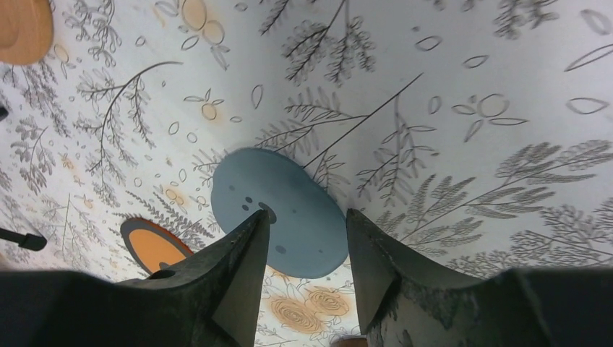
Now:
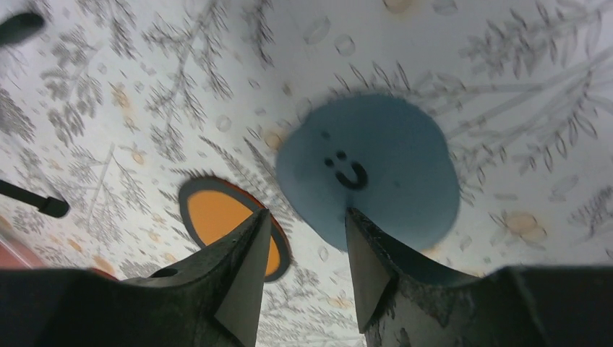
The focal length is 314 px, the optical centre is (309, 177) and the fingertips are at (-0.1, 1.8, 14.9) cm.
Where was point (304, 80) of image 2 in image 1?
[175, 157]
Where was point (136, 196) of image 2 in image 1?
[94, 232]
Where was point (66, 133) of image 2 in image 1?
[34, 185]
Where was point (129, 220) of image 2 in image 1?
[92, 251]
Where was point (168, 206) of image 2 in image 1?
[117, 240]
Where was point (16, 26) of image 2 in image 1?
out of view
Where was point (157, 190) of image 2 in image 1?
[107, 228]
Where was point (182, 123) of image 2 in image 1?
[111, 181]
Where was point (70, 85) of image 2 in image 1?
[31, 152]
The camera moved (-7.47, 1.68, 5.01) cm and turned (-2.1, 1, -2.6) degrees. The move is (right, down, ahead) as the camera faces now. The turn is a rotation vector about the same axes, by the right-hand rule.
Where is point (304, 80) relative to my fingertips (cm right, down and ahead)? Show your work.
Match in image 1: (175, 157)
Lens distortion: small
Without the rotation = (175, 157) rotated by (2.1, -1, 2.6) degrees = (169, 139)
Shift in x = 169 - 304 = -135 px
Pixels from centre = 169 - 309 = -140 px
Depth = (focal length × move right - pixels from centre × move ahead) / shift = (314 × (-7.47) - (-140) × 5.01) / (-135) = (-2345.58 - (-701.4)) / (-135) = -1644.18 / (-135) = 12.2 cm
Right of the camera = (x - centre x) × depth / focal length = (304 - 309) × 12.2 / 314 = -0.2 cm
Down from the camera = (y - centre y) × depth / focal length = (80 - 177) × 12.2 / 314 = -3.8 cm
From the fingertips = (right, down, depth) - fingertips = (-0.2, -3.8, 12.2) - (-0.1, 1.8, 14.9) = (-0.1, -5.6, -2.7) cm
Between the fingers? no
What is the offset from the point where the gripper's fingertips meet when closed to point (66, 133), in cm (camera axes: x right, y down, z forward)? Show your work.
Match in image 1: (34, 185)
Lens distortion: small
Without the rotation = (34, 185) rotated by (2.1, -1, 2.6) degrees = (24, 161)
Shift in x = 24 - 66 = -42 px
Pixels from centre = 24 - 309 = -285 px
Depth = (focal length × move right - pixels from centre × move ahead) / shift = (314 × (-7.47) - (-285) × 5.01) / (-42) = (-2345.58 - (-1427.85)) / (-42) = -917.73 / (-42) = 21.9 cm
Right of the camera ≈ -17.2 cm
Down from the camera ≈ -3.1 cm
From the fingertips = (right, down, depth) - fingertips = (-17.2, -3.1, 21.9) - (-0.1, 1.8, 14.9) = (-17.1, -4.9, 7.0) cm
Between the fingers? no
